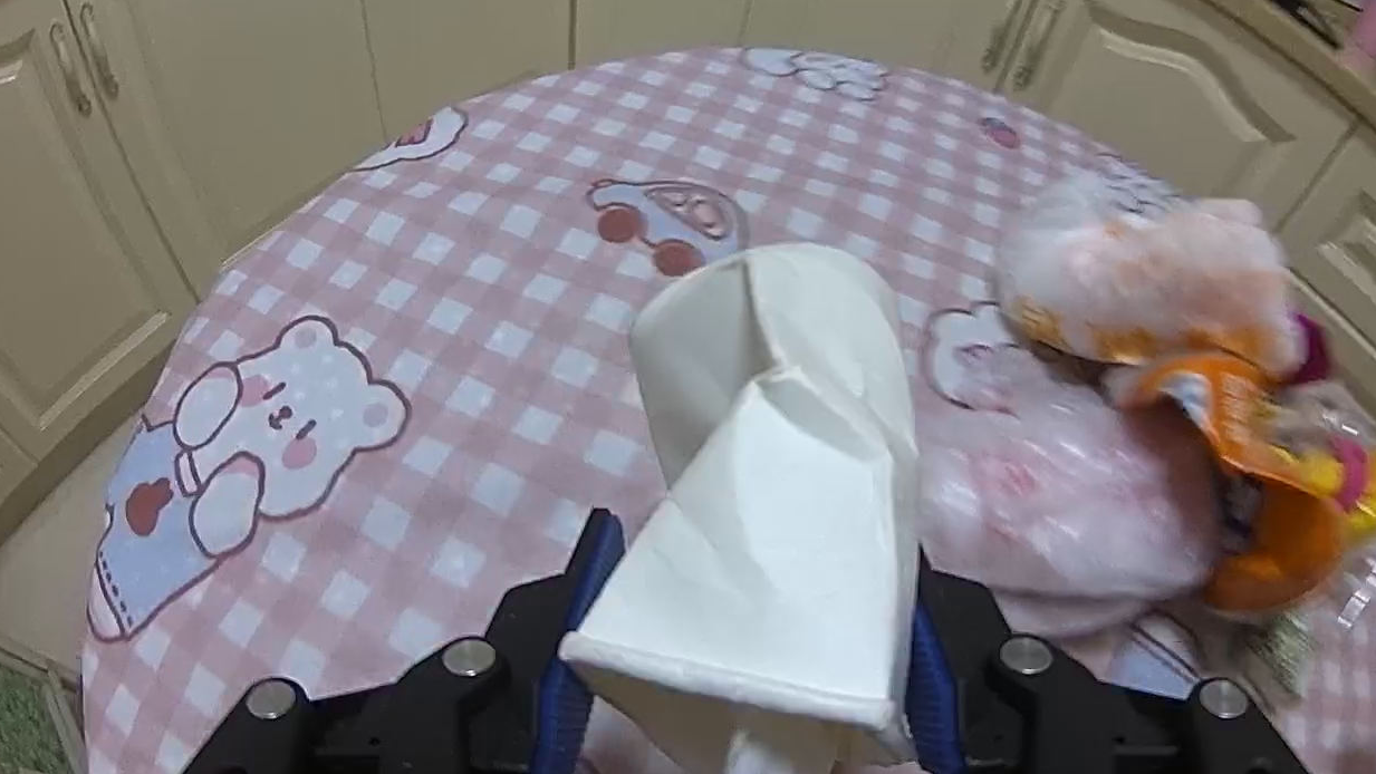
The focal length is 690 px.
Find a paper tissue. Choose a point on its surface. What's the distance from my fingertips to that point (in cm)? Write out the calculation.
Where the fingertips would meet: at (742, 532), depth ≈ 13.1 cm
Paper tissue: at (751, 626), depth ≈ 7.3 cm
Forward = object depth - fingertip depth = 7.3 - 13.1 = -5.8 cm
Right of the fingertips ≈ 0.1 cm
Down from the fingertips ≈ -0.4 cm
Distance = sqrt(forward^2 + right^2 + down^2) = sqrt((-5.8)^2 + 0.1^2 + (-0.4)^2) = 5.8 cm
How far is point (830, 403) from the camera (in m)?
0.09
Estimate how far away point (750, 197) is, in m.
0.27
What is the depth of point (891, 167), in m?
0.30
